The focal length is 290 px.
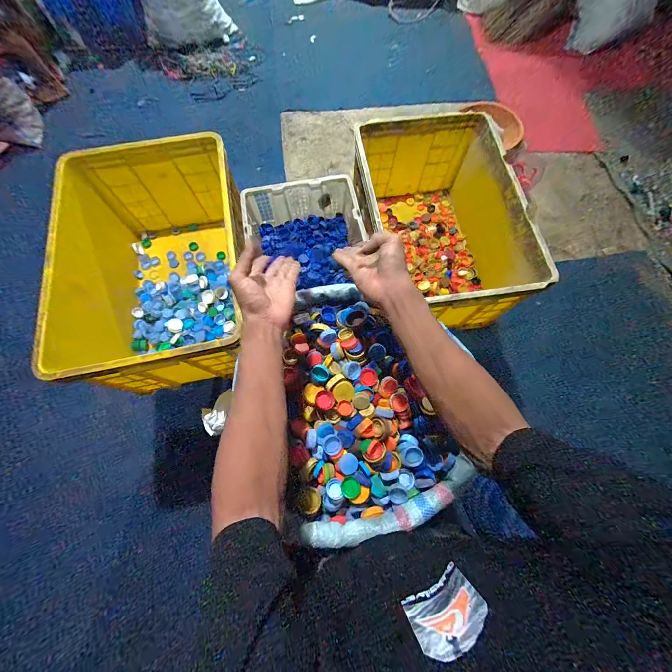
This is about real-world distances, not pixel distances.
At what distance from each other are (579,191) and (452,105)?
0.95 meters

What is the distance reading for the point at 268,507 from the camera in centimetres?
30.3

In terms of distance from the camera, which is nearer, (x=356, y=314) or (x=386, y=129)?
(x=356, y=314)

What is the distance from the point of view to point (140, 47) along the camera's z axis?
6.300 ft

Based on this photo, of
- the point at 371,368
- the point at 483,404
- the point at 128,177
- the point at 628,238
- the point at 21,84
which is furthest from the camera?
the point at 21,84

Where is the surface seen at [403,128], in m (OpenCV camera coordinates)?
(0.212, -0.654, 0.918)

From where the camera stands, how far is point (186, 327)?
880mm

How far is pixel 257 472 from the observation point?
31.4 cm

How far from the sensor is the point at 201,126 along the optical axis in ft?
6.13

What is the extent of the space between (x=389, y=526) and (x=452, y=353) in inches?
11.52

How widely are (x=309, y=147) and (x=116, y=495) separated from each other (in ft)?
6.20

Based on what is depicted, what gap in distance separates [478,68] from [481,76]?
5.0 centimetres

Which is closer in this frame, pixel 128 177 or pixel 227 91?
pixel 128 177

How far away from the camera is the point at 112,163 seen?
2.651 ft

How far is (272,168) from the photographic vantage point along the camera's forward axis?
1.86 m

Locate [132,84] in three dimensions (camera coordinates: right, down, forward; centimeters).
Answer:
(-137.5, -170.0, 196.7)

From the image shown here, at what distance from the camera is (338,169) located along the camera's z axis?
1.76 m

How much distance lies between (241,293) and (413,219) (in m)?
0.94

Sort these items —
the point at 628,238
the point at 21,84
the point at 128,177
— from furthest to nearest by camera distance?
the point at 21,84
the point at 628,238
the point at 128,177

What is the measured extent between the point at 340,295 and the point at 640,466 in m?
0.63

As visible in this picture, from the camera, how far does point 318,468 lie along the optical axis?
493mm

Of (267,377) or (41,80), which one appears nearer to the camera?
(267,377)

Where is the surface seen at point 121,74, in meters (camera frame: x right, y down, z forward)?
(-1.436, -1.748, 1.946)
